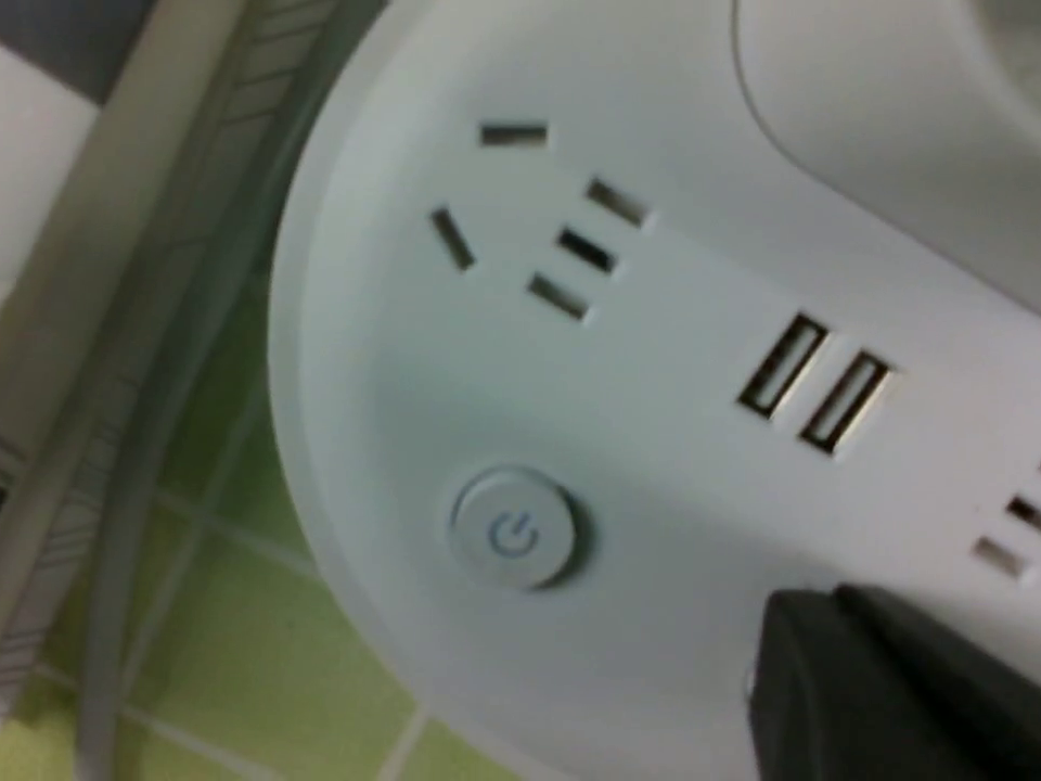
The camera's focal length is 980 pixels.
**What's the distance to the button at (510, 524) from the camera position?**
12.2 centimeters

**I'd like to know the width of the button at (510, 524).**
1.6 centimeters

